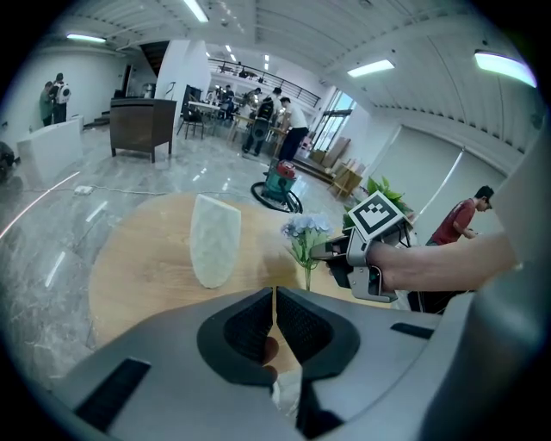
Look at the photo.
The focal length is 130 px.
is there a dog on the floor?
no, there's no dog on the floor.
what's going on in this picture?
a hand-held gripper points at a round wooden table with a white vase while someone's hand holds some light blue flowers with another gripper, and several people are around the bright room behind.
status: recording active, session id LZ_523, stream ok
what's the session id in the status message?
LZ_523
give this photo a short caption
arranging flowers with hand-held grippers
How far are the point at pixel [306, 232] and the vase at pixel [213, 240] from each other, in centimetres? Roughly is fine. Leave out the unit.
23
